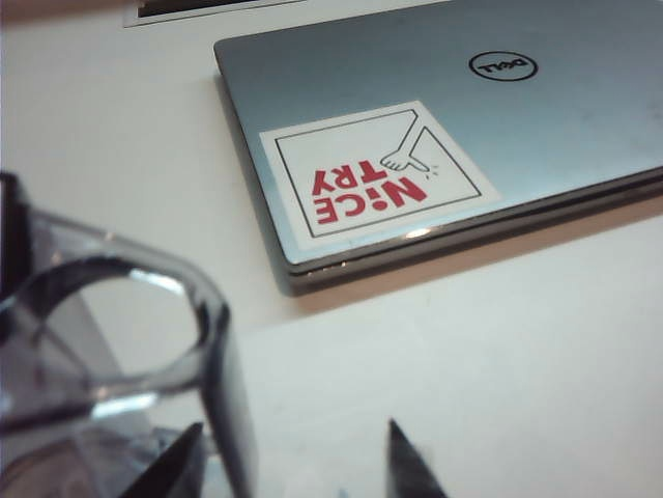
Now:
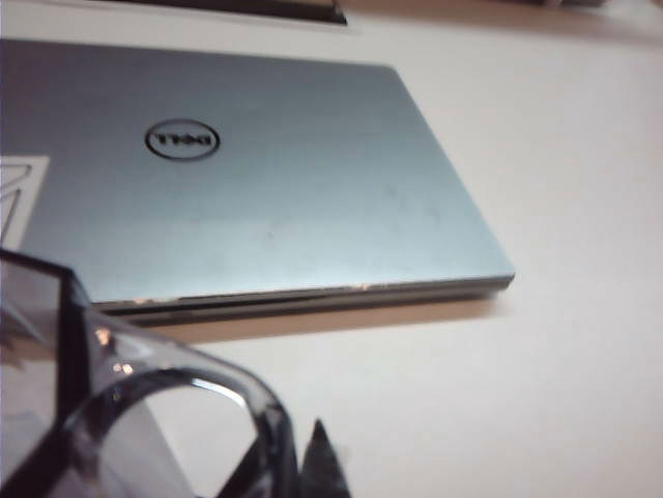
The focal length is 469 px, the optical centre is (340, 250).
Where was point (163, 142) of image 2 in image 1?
[488, 70]
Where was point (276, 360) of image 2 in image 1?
out of view
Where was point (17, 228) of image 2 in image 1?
[456, 151]
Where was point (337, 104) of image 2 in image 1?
[591, 13]
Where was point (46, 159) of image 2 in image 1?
[417, 101]
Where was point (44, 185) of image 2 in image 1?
[438, 119]
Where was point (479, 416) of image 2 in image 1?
out of view
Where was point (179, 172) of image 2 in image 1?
[530, 88]
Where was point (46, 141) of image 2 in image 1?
[401, 90]
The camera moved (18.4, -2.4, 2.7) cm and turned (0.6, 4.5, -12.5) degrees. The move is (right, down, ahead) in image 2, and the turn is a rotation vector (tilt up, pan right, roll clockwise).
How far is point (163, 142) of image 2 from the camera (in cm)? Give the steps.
In image 1: (488, 70)
Lens distortion: small
With the camera's turn undone = (488, 70) rotated by (-0.6, -4.5, 12.5) degrees = (482, 111)
Disparity in x = 482 − 163 = 319 px
Pixels from centre = 482 − 340 = 142 px
Depth = (focal length × move right − pixels from centre × move ahead) / disparity = (469 × 18.4 − 142 × 2.7) / 319 = (8629.6 − 383.4) / 319 = 8246.2 / 319 = 25.9 cm
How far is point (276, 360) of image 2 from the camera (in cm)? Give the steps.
In image 1: out of view, so can't triangulate
Estimated depth ≈ 20.0 cm
